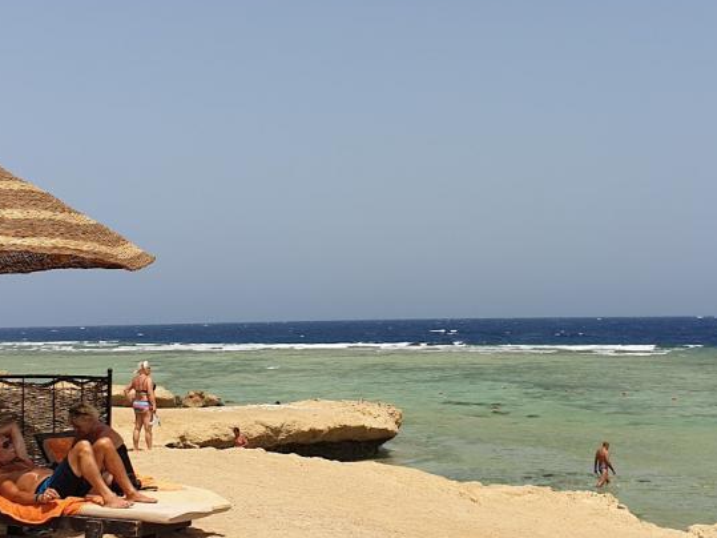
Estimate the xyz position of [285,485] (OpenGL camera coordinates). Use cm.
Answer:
(-87, -265, -1204)

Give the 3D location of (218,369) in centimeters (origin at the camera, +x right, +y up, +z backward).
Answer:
(-831, -613, -6005)

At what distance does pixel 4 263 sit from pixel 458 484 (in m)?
7.19

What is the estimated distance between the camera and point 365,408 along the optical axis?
2215 centimetres

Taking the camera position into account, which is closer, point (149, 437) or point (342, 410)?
point (149, 437)

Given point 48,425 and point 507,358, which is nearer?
point 48,425

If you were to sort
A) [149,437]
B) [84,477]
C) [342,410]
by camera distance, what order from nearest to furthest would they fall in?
[84,477] < [149,437] < [342,410]

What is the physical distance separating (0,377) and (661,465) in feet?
48.3

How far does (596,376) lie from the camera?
165 ft

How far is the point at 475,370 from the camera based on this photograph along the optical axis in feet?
184

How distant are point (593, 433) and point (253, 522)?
1826 centimetres

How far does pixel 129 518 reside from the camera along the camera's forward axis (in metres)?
7.80

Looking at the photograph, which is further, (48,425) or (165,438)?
(165,438)

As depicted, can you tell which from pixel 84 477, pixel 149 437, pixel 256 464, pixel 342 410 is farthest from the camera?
pixel 342 410

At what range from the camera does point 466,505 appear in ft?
41.1

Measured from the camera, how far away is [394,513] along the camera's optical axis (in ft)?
36.7

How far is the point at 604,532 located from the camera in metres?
11.3

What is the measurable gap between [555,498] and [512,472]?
617cm

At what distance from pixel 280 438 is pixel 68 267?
10.1 metres

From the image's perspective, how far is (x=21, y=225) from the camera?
8296 mm

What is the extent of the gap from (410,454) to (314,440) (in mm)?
2854

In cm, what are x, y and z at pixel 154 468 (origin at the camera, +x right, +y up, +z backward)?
(-261, -259, -1290)

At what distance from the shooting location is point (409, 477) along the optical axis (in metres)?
14.5
